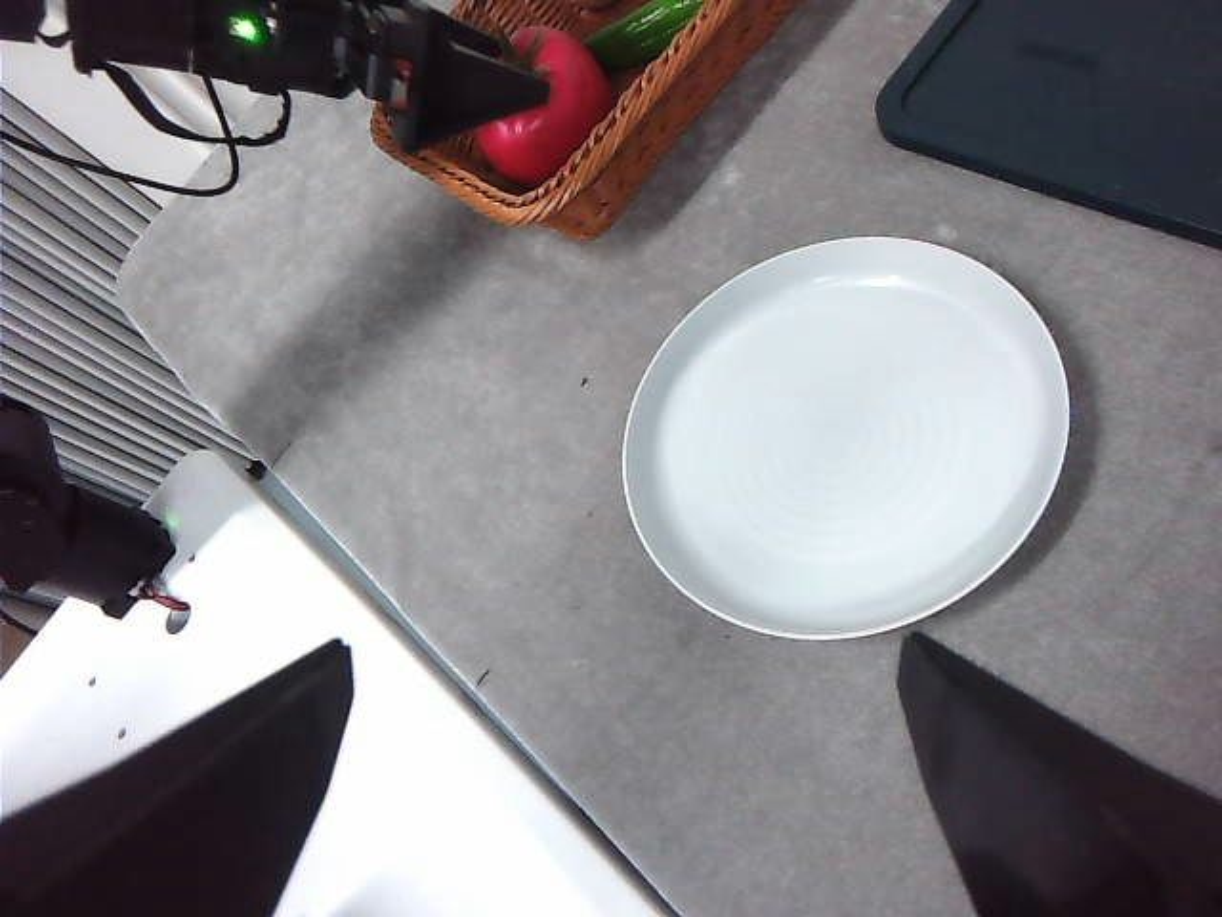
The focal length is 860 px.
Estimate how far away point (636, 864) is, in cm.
33.8
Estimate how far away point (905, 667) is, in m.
0.120
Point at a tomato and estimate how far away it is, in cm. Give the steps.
Pixel: (527, 144)
Edges: (519, 180), (575, 38)
Size in the image = √((575 - 519)² + (180 - 38)²) = 153 px
Actual size ≈ 8.1 cm
Depth = focal length · actual size / size in the image = 860 · 8.1 / 153 = 45.5 cm
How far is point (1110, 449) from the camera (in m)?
0.324
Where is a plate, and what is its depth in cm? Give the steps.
Pixel: (846, 438)
Edges: (641, 540), (1050, 336)
Size in the image = √((1050 - 641)² + (540 - 336)²) = 457 px
Actual size ≈ 18.4 cm
Depth = focal length · actual size / size in the image = 860 · 18.4 / 457 = 34.6 cm
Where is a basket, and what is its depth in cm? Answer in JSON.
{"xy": [663, 96], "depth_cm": 45.4}
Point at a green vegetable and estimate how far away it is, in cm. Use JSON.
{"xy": [634, 39], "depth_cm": 49.4}
